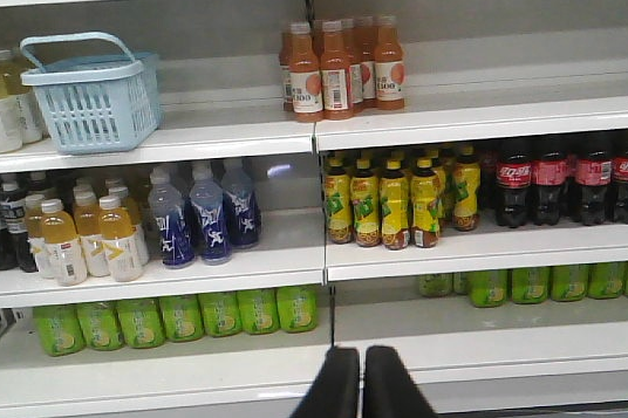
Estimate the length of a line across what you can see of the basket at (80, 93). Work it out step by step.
True span ≈ 24.1 cm
Edges: (36, 97), (157, 87)
Span in the image = √((157 - 36)² + (97 - 87)²) = 121 px
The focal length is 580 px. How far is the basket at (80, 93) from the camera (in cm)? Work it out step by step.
Depth = focal length · true span / span in the image = 580 · 24.1 / 121 = 115.5 cm
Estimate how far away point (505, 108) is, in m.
1.251
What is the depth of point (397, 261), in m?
1.278
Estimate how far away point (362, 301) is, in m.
1.606
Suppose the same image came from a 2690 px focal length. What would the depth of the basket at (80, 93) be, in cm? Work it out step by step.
Depth = focal length · true span / span in the image = 2690 · 24.1 / 121 = 535.8 cm
